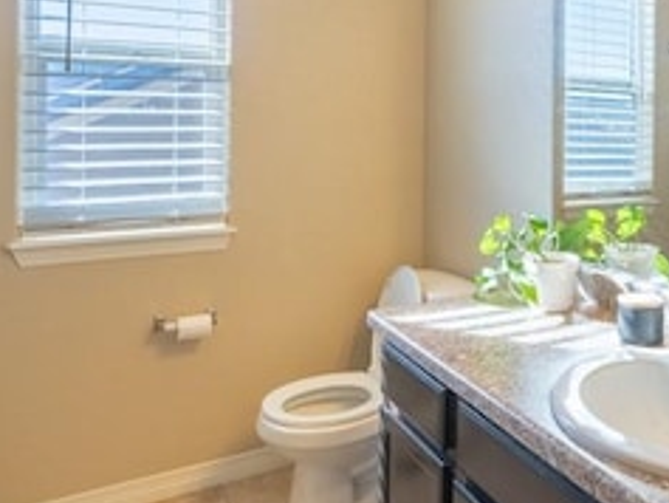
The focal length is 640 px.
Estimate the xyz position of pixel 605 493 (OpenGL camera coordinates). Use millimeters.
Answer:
(375, -320, -876)

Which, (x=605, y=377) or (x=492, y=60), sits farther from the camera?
(x=492, y=60)

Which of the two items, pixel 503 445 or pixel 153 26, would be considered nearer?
pixel 503 445

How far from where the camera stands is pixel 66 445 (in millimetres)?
2433

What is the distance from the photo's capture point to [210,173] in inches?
94.3

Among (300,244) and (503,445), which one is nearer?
(503,445)

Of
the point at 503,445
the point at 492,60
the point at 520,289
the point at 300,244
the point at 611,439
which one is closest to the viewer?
the point at 611,439

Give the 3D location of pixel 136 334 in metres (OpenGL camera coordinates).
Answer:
(-0.59, -0.24, -2.42)

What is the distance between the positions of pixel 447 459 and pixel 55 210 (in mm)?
1517

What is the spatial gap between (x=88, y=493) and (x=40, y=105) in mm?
1241

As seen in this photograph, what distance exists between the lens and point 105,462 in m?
2.48

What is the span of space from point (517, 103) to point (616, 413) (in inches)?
44.0

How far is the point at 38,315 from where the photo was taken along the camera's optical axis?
2318 mm

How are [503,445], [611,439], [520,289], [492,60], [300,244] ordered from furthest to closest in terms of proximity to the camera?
[300,244], [492,60], [520,289], [503,445], [611,439]

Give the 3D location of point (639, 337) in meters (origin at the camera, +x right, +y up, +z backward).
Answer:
(0.67, -0.19, -1.33)

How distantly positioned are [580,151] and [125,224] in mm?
1493

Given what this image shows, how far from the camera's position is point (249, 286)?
8.20ft

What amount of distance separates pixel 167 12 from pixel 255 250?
87 centimetres

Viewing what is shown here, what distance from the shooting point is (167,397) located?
8.20ft

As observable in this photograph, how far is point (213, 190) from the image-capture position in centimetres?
240

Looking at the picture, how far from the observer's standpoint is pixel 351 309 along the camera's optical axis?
2649mm

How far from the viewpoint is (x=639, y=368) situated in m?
1.20

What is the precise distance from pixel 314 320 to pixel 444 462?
130cm
